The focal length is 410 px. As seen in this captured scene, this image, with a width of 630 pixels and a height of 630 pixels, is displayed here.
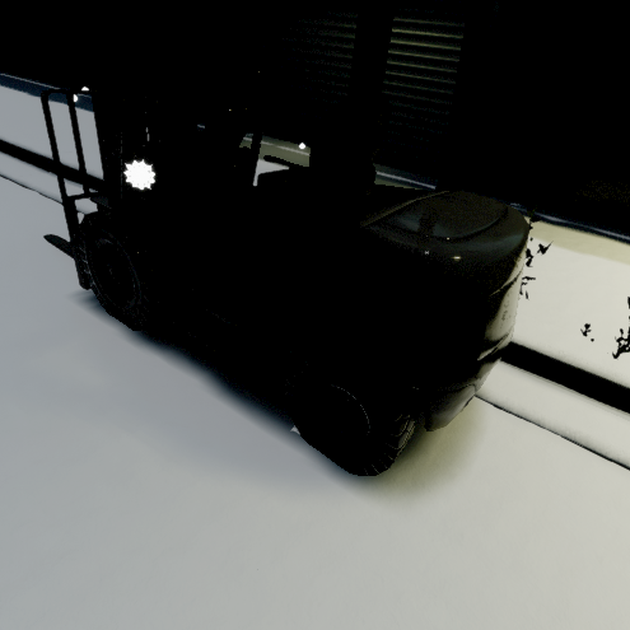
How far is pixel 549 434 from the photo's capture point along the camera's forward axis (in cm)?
226

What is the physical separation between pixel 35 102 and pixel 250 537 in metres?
9.84

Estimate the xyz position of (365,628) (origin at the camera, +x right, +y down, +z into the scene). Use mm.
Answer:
(176, 1069, 1388)

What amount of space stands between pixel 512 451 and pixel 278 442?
1.24m

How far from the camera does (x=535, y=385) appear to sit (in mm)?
2514

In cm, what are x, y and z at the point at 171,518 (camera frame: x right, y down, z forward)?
(-57, 81, 164)

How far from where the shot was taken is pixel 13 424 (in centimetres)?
193

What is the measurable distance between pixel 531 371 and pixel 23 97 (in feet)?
34.9

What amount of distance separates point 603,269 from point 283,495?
3852mm

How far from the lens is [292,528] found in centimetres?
164

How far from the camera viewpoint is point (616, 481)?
203cm

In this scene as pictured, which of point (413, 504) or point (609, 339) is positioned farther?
point (609, 339)

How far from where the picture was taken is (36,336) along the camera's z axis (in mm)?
2478

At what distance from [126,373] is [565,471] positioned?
7.85 ft

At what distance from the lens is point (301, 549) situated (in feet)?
5.18

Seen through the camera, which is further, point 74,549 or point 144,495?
point 144,495

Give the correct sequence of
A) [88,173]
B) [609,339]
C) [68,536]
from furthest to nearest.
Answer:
[88,173]
[609,339]
[68,536]

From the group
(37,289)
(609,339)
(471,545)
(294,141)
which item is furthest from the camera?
(294,141)

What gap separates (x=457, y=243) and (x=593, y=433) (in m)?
1.58

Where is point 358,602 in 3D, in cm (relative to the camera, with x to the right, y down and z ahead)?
(16, 102, 145)

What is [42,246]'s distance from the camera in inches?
139

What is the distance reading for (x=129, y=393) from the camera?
86.0 inches

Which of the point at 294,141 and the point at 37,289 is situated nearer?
the point at 37,289
